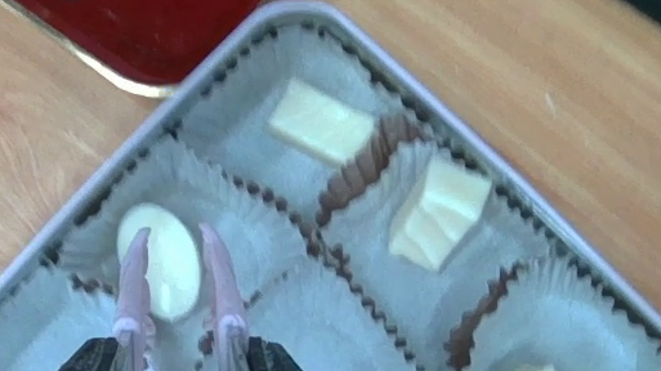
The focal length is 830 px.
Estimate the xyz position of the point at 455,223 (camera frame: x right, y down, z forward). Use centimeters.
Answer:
(3.8, 1.2, 27.0)

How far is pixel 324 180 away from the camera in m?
0.283

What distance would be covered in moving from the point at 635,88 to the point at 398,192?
9.7 cm

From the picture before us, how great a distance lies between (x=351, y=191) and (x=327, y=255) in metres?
0.023

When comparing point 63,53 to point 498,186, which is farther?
point 63,53

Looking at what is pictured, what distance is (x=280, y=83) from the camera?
0.956 feet

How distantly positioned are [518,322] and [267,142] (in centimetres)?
10.1

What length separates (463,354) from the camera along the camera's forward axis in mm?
274

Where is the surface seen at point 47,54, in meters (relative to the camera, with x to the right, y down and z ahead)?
(-0.105, -0.049, 0.301)

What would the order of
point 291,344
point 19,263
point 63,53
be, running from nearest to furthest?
point 19,263 < point 291,344 < point 63,53

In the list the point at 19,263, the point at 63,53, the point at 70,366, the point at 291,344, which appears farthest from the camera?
the point at 63,53

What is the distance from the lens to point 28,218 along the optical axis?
0.970 ft

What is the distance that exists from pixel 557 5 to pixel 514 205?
0.084 metres

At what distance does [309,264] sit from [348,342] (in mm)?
28

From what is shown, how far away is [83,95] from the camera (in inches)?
11.85

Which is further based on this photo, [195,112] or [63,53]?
[63,53]

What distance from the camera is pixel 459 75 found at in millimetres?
312

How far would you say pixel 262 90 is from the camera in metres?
0.289

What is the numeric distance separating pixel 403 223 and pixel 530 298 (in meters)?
0.046

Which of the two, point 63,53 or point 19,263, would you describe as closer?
point 19,263

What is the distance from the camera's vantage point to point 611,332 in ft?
0.909

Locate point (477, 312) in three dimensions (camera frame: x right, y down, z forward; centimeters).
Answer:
(4.6, 4.1, 27.5)

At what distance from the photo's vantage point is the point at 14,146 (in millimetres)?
297
